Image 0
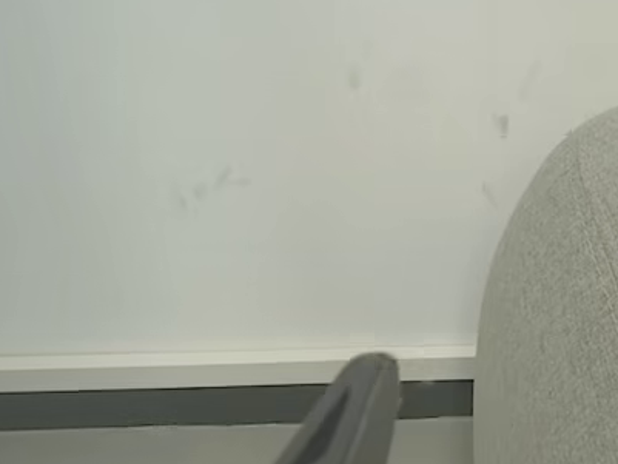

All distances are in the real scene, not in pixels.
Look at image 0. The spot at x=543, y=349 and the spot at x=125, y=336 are 42cm apart.
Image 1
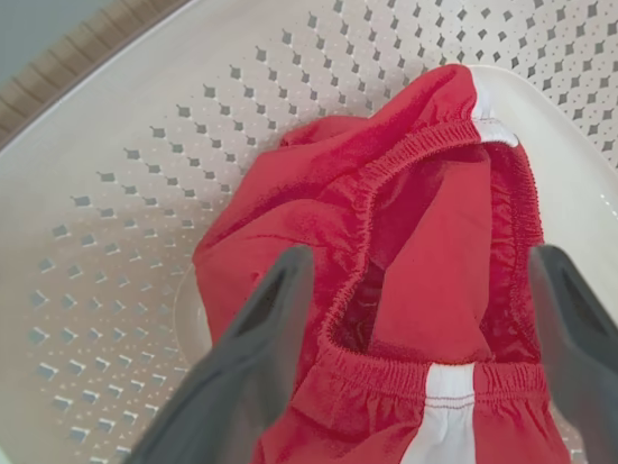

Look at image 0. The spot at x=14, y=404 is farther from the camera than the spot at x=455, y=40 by 19cm.
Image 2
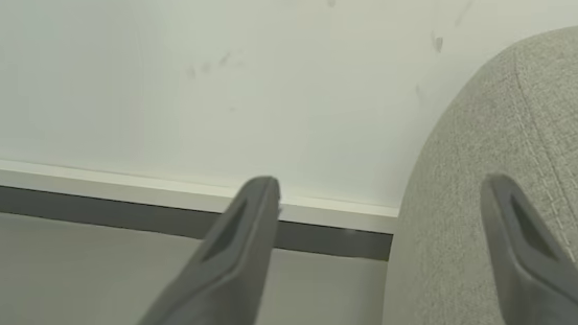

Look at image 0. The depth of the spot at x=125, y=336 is 61cm.
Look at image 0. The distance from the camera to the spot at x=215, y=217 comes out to 55cm.
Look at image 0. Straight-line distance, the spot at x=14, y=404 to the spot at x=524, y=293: 49cm.
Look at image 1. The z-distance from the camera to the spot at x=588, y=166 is 28cm.
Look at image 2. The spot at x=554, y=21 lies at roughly 37cm from the camera.
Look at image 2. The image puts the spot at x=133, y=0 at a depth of 44cm.
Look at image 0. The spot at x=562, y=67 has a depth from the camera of 46cm.
